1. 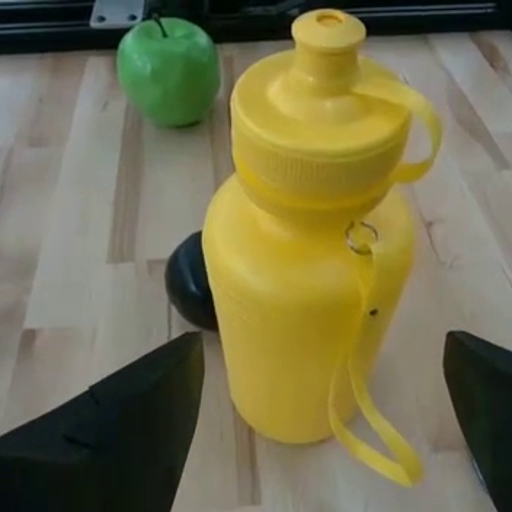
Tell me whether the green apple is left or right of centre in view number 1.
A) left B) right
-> A
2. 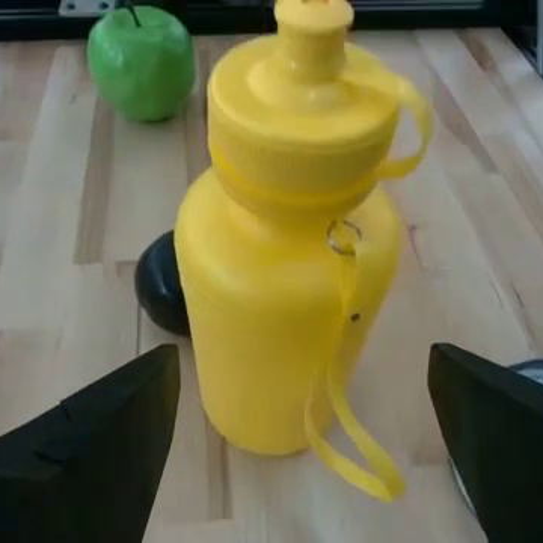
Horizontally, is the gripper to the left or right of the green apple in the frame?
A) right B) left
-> A
